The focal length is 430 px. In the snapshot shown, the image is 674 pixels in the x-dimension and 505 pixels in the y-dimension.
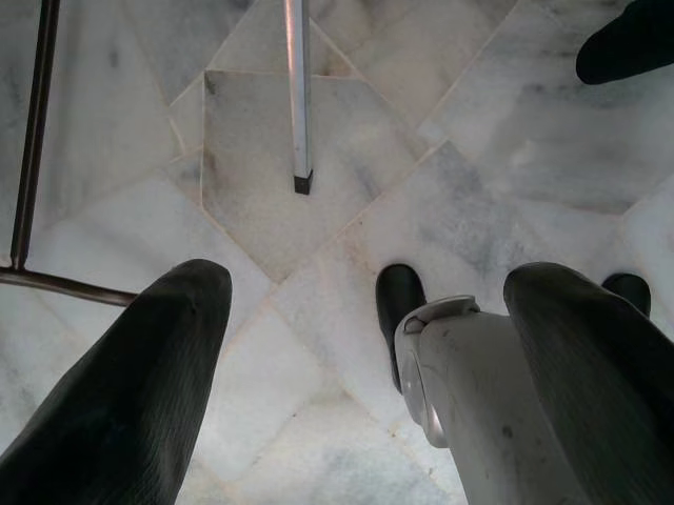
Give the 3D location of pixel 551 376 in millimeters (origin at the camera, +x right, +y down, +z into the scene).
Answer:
(41, 24, 82)

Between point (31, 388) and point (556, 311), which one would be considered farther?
point (31, 388)

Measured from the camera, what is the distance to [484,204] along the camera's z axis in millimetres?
612

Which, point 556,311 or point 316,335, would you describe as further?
point 316,335

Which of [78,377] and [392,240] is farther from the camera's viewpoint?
[392,240]

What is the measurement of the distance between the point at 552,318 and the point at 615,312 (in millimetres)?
11

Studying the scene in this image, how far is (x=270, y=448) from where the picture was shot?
643 millimetres

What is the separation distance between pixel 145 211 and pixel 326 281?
296 mm

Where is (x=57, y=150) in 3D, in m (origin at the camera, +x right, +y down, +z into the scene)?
(-0.438, -0.154, 0.649)

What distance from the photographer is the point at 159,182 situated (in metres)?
0.641

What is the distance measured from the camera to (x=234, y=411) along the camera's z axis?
0.644 m

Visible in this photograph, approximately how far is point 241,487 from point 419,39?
2.387 ft

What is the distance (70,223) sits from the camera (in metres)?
0.651

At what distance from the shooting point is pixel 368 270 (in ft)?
2.047

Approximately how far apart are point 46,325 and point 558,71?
86.2cm

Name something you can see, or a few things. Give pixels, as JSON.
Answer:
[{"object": "marble floor", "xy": [317, 104]}]

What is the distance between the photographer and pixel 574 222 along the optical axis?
23.80 inches

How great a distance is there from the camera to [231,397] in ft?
2.112
